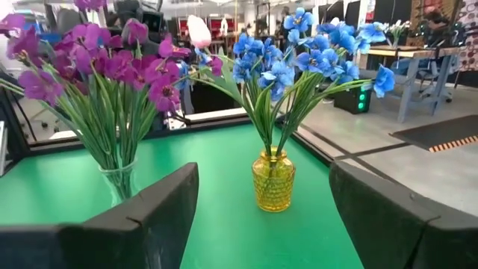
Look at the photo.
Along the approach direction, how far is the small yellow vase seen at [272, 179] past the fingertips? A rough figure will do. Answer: 24 cm
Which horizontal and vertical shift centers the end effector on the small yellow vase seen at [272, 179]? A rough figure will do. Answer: 4 cm right and 15 cm down
